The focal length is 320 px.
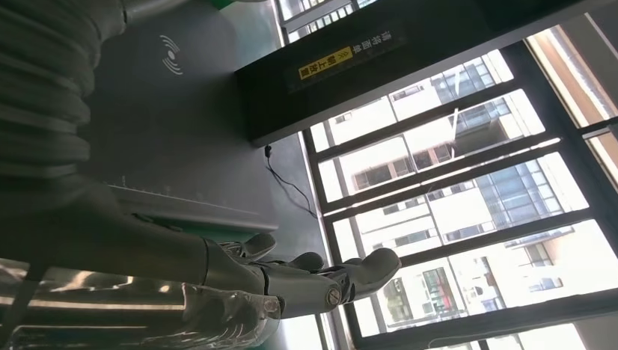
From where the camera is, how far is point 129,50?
0.362 m

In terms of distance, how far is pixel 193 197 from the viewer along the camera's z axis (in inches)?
15.28

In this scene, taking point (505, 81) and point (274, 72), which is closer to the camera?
point (274, 72)

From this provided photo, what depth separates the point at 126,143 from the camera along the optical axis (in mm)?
318

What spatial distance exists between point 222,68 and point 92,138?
0.324 metres

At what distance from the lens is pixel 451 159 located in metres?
2.904

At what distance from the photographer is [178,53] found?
1.488 ft

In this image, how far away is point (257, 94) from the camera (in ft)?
1.881

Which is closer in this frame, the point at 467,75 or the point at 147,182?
the point at 147,182

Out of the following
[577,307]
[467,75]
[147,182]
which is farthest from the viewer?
[467,75]

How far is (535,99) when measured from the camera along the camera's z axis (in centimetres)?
264.6

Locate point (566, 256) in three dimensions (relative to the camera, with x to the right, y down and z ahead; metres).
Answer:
(1.857, 0.593, 2.287)

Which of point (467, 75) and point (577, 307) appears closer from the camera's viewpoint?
point (577, 307)

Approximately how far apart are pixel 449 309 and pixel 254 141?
8.590 feet

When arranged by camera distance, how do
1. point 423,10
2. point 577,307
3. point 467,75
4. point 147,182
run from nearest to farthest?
point 147,182 < point 423,10 < point 577,307 < point 467,75

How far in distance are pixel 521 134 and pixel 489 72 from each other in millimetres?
677

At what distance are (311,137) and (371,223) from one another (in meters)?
1.221

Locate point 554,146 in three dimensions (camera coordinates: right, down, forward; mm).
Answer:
(1927, -225, 2491)

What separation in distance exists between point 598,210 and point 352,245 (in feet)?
6.318

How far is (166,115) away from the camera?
0.387 metres

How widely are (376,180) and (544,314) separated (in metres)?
1.691

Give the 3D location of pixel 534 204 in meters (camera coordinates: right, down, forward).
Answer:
(1.754, 0.230, 2.470)

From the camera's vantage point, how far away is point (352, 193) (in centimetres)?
335.1
